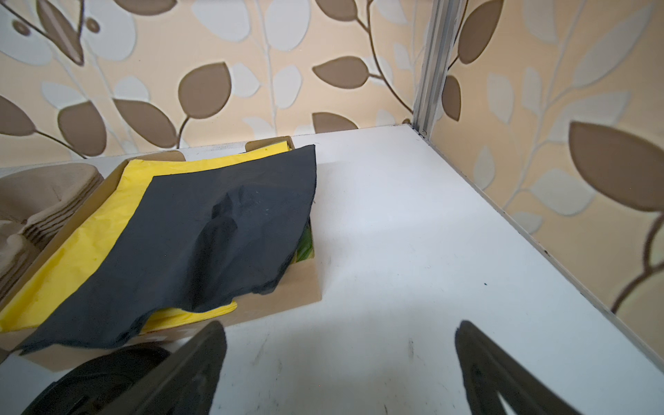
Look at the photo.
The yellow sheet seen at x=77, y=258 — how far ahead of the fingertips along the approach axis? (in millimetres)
90
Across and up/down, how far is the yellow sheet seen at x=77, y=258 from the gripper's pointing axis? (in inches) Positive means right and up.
(-8.3, -1.4)
